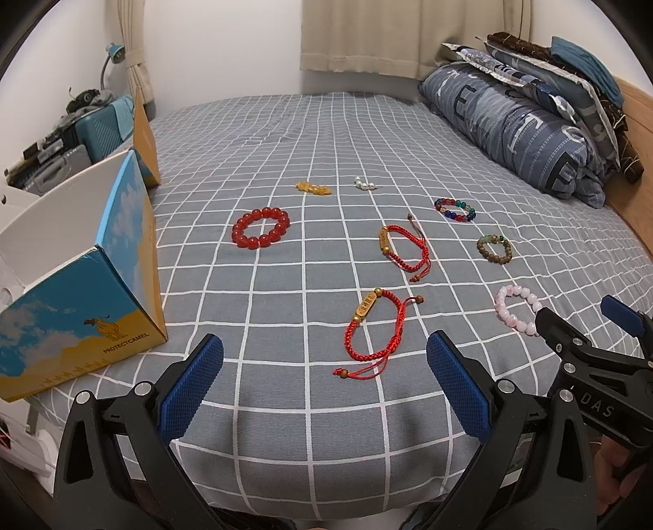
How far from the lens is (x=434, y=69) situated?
0.823 m

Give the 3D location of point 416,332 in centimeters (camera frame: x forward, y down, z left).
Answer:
(19.4, 5.4, -7.6)

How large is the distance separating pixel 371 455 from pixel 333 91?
1.295m

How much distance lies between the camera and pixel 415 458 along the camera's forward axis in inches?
4.70

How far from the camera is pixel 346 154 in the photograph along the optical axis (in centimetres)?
52.3

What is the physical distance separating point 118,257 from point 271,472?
0.584 ft

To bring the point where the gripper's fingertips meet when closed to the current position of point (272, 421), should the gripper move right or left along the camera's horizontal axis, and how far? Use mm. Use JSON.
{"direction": "left", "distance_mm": 34}

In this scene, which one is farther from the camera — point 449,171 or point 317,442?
point 449,171

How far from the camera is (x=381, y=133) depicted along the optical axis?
700mm

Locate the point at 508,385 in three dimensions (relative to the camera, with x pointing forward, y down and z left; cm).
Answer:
(6.1, 4.0, -6.3)

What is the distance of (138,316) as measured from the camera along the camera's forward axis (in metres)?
0.153

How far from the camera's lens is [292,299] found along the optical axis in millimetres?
221

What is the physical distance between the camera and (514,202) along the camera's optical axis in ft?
1.217

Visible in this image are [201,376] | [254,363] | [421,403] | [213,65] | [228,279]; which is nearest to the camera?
[201,376]

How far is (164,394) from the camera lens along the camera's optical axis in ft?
0.205

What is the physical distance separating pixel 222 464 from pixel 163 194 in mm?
437

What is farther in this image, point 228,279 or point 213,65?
point 213,65

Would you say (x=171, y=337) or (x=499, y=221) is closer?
(x=171, y=337)

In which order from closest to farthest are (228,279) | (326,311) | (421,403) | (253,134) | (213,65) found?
(421,403)
(326,311)
(228,279)
(253,134)
(213,65)

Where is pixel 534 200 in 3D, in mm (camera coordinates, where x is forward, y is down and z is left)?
(385, -143, -450)

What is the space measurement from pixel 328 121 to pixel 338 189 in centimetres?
56.2

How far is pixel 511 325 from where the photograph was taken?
190mm

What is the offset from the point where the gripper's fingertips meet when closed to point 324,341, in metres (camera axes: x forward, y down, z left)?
(0.059, 0.022, 0.000)

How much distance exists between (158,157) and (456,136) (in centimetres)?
105.4

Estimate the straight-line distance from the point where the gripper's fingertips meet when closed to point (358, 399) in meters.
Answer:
0.063

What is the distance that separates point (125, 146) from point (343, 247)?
110.5 centimetres

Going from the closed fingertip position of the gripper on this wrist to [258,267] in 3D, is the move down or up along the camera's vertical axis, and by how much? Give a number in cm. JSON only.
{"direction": "up", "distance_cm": 3.5}
